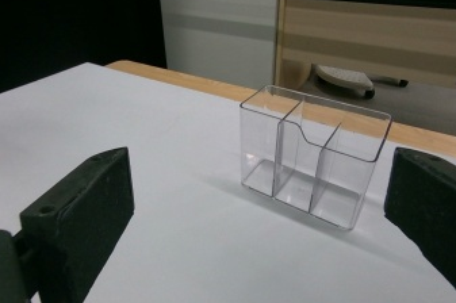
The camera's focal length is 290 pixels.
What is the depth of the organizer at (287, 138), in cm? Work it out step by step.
Actual size ≈ 12.2 cm
Edges: (241, 126), (371, 173)
Size in the image = √((371 - 241)² + (173 - 126)²) = 138 px
Depth = focal length · actual size / size in the image = 290 · 12.2 / 138 = 25.6 cm
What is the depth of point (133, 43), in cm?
157.7
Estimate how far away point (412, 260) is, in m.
0.25
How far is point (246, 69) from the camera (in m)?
1.66
